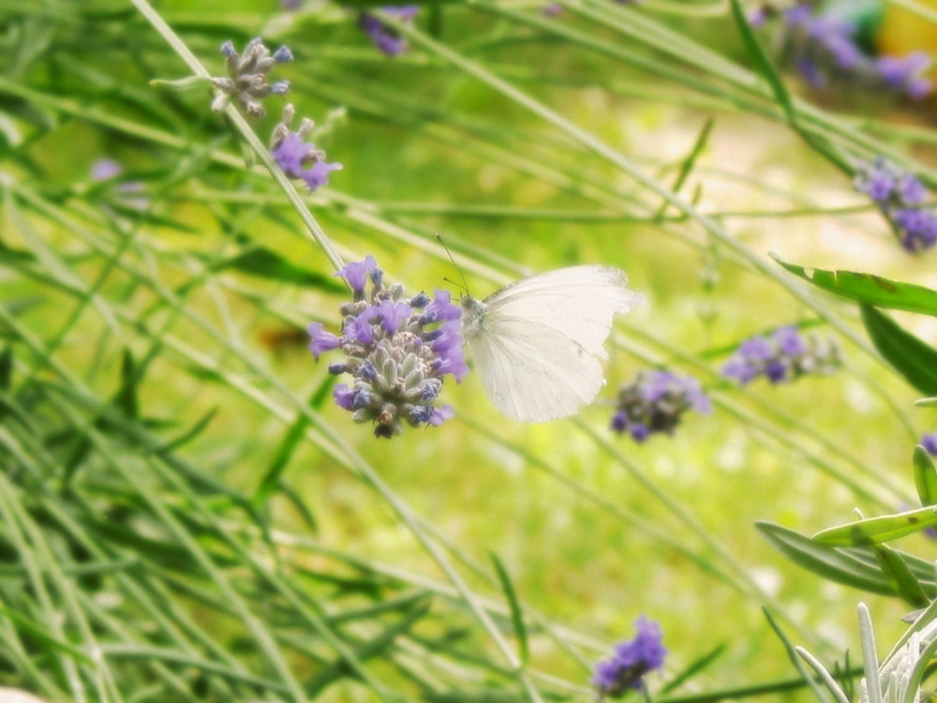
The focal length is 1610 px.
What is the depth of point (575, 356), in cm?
29.0
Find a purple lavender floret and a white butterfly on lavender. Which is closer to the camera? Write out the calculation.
Purple lavender floret: pixel (394, 352), depth: about 23.6 cm
White butterfly on lavender: pixel (546, 338), depth: about 29.8 cm
Depths: 23.6 < 29.8
Answer: purple lavender floret
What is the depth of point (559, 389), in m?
0.287
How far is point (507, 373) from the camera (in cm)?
29.7
